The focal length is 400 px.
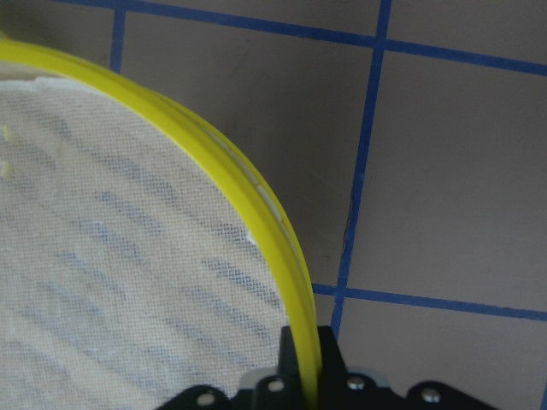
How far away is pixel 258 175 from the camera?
14.2cm

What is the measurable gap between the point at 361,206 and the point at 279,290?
0.276m

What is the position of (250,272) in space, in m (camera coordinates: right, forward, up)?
(-0.011, 0.151, -0.027)

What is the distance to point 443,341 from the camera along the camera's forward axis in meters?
0.406

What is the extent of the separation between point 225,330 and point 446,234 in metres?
0.301

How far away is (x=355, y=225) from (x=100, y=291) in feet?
0.896

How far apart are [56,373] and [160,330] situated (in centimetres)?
4.6

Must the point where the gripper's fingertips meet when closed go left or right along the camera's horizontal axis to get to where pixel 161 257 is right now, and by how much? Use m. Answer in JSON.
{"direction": "left", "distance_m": 0.056}

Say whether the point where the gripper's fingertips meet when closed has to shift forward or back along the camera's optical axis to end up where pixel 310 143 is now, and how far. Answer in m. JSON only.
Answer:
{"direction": "forward", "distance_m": 0.214}

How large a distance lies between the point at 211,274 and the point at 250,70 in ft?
0.843

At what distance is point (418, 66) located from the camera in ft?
1.199

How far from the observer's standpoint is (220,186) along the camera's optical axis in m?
0.117

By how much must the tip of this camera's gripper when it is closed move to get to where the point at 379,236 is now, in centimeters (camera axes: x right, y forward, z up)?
(8.8, 22.9, 2.7)

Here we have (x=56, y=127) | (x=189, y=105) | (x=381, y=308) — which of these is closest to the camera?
(x=56, y=127)

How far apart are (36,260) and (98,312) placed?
3.2cm

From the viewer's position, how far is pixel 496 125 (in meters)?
0.375

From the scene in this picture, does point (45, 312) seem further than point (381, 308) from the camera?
No

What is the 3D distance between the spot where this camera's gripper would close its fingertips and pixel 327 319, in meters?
0.250

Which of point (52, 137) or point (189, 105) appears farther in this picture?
point (189, 105)

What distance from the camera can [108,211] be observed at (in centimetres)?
15.3

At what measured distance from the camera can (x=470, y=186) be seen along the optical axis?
1.257ft

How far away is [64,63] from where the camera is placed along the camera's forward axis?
11.8 centimetres

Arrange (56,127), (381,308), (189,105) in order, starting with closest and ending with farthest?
(56,127)
(189,105)
(381,308)

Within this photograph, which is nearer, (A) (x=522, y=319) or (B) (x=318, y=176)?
(B) (x=318, y=176)

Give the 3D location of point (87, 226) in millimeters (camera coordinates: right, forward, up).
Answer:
(-74, 153, -9)

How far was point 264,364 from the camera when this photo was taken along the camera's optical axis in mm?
154

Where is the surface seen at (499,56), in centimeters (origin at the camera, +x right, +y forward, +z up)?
(20.5, 36.6, 13.6)
